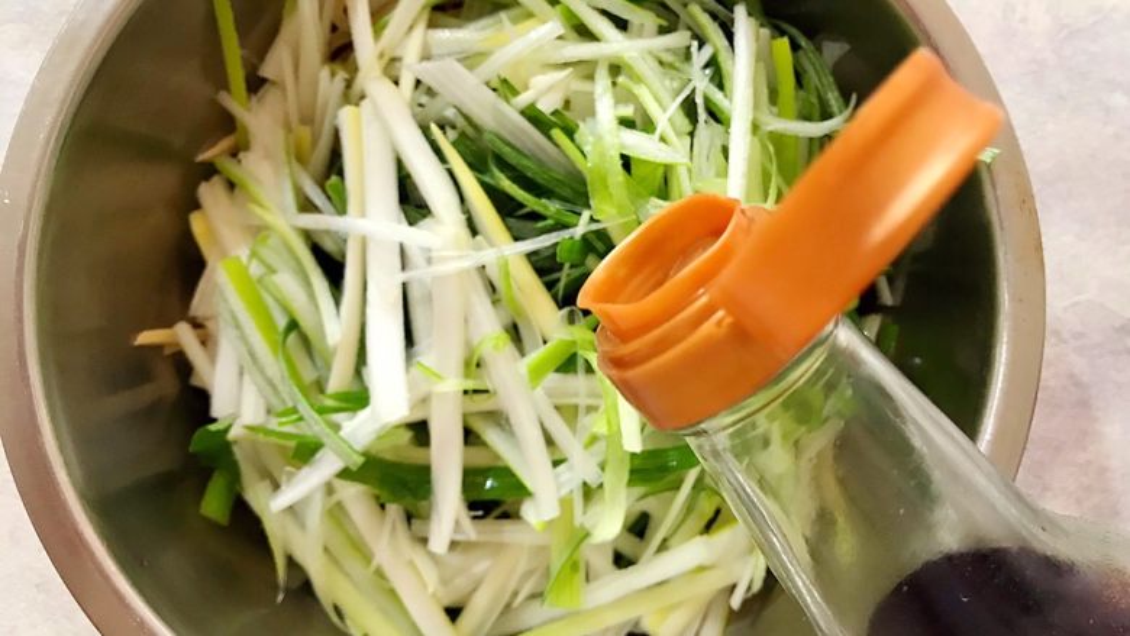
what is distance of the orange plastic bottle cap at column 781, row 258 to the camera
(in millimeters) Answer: around 220mm
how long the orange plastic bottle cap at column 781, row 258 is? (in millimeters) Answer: around 59mm
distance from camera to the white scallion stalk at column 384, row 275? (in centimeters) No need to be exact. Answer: around 40cm
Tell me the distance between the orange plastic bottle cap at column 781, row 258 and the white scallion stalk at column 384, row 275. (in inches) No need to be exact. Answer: around 7in
